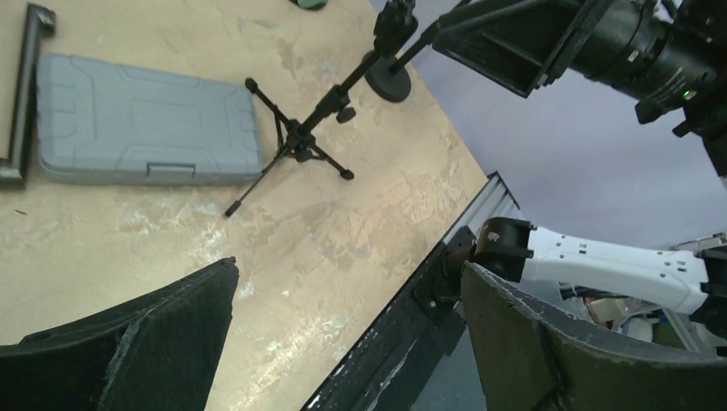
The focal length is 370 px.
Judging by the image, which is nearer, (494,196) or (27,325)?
(27,325)

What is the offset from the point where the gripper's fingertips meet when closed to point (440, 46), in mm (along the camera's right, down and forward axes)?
(61, -145, 124)

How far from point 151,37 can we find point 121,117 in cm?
15.8

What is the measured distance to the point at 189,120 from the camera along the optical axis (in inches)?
15.22

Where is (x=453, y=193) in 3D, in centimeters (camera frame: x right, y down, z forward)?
(16.2, -2.8, 70.5)

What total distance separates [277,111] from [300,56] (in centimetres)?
16.4

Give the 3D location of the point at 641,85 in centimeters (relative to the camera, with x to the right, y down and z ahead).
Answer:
(21.4, -9.7, 28.6)

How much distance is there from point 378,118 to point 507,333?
1.897 feet

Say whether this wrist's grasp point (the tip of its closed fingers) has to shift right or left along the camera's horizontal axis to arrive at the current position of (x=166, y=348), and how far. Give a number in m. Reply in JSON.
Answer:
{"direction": "left", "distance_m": 0.043}

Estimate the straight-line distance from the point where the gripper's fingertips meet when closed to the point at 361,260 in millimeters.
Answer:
377

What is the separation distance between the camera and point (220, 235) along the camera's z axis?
41.5 centimetres

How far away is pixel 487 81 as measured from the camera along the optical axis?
0.73 metres

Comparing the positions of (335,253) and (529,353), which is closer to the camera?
(529,353)

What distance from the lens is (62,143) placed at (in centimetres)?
31.2

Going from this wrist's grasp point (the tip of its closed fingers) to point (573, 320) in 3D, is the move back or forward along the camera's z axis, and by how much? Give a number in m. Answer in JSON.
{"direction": "back", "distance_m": 0.058}

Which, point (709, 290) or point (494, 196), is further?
point (494, 196)

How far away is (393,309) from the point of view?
20.57 inches

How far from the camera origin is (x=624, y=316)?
79.2cm

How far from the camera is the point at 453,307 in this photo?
0.58 m

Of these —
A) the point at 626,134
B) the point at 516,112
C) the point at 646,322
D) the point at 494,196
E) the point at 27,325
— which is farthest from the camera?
the point at 646,322

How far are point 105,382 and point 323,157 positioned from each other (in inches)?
17.19

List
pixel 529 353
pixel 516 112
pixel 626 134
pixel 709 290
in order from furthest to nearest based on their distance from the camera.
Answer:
pixel 516 112, pixel 626 134, pixel 709 290, pixel 529 353

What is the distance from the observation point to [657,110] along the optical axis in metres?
0.30

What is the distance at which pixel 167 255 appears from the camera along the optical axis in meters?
0.38

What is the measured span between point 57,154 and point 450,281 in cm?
50.7

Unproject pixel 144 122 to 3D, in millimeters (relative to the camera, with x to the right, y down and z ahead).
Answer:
(-221, -84, 358)

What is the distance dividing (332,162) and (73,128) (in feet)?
0.93
